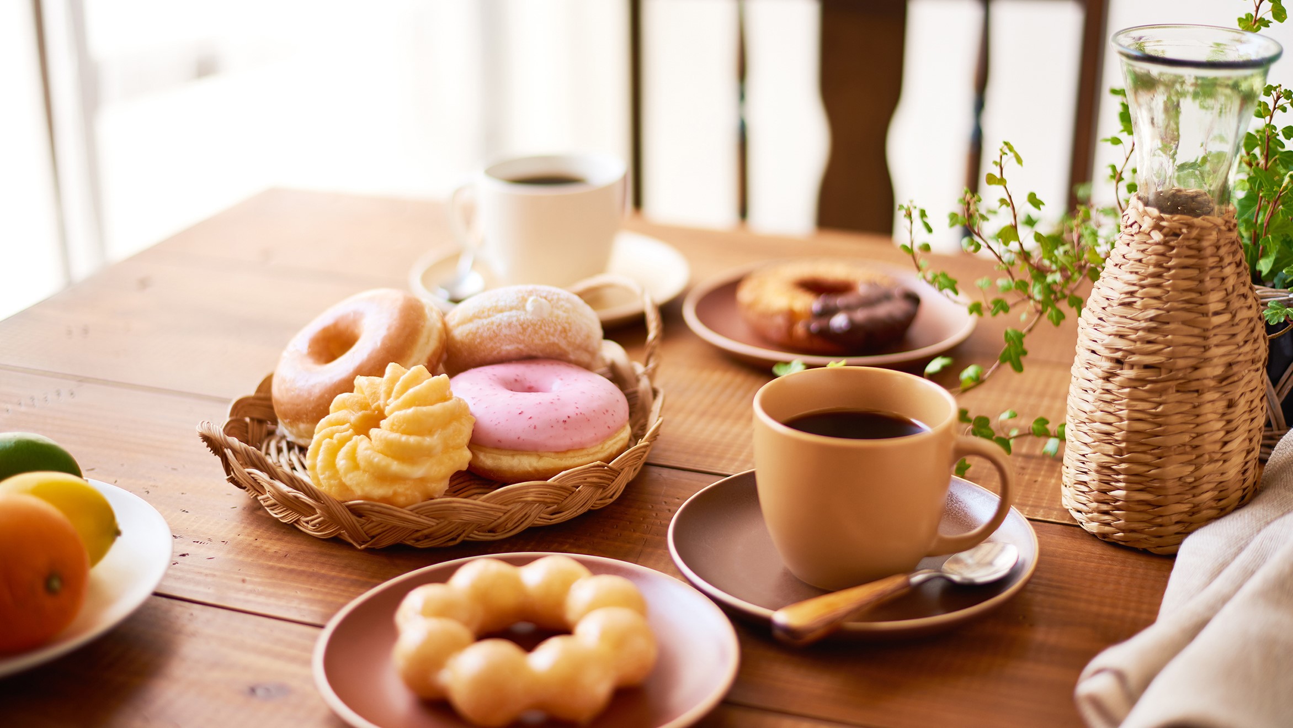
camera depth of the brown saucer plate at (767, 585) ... 68.2 centimetres
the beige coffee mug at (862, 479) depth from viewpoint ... 64.3 centimetres
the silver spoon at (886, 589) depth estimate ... 64.1 centimetres
